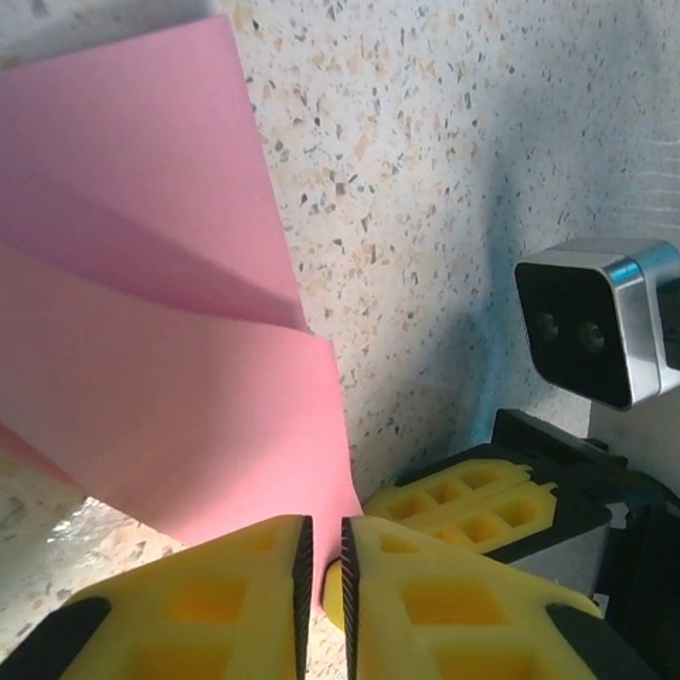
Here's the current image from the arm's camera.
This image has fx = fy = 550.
* **the paper at (x=121, y=284) alignment move from the tool axis (millimeters):** left by 33 / up by 41
* **the paper at (x=121, y=284) offset from the jaw tips along pointing direction (millimeters):** 14
